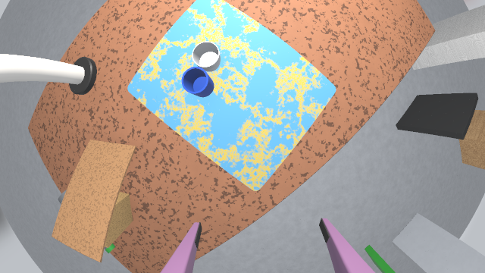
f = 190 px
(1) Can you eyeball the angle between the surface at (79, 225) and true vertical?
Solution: about 44°
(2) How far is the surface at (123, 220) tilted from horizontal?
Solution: about 90°
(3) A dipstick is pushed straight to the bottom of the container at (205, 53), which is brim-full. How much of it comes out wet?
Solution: about 5 centimeters
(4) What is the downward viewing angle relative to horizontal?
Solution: about 83°
